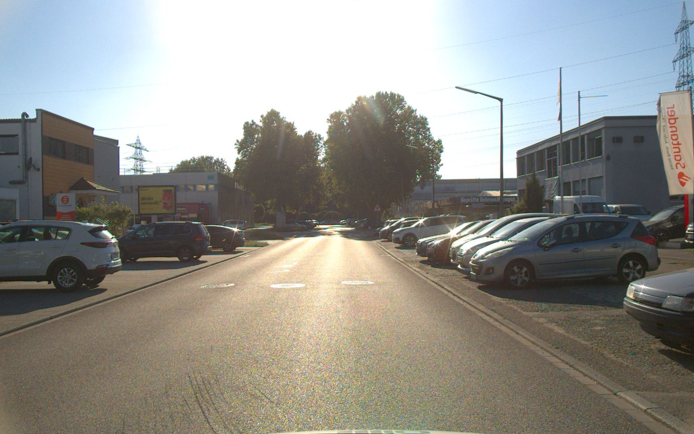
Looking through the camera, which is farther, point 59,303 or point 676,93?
point 676,93

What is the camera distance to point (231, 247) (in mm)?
33182

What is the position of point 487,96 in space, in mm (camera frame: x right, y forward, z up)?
(8171, 35501, 6759)

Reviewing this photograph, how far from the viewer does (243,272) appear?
19715mm

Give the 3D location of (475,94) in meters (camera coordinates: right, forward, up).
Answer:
(7.44, 35.48, 6.88)

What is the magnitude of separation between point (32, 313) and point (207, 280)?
6.38 m

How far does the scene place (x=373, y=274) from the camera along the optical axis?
17.9 meters

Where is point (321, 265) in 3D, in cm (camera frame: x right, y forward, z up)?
(-114, 2134, -181)

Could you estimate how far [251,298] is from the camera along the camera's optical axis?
12024mm

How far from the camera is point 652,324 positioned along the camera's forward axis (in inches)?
260

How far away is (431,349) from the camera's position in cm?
704

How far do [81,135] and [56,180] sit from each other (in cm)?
543

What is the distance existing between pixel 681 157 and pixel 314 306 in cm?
1905

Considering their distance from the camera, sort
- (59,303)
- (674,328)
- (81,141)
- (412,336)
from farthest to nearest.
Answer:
(81,141) → (59,303) → (412,336) → (674,328)

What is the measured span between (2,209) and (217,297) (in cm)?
3407

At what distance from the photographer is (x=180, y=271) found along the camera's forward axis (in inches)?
792

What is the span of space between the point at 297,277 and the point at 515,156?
157 ft

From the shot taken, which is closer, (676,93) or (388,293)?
(388,293)

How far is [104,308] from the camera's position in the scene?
38.2 ft

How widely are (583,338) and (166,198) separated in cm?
5739

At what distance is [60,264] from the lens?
1420cm

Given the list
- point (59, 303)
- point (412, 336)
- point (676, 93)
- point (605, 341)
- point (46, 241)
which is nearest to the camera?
point (605, 341)

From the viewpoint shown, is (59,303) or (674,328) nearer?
(674,328)
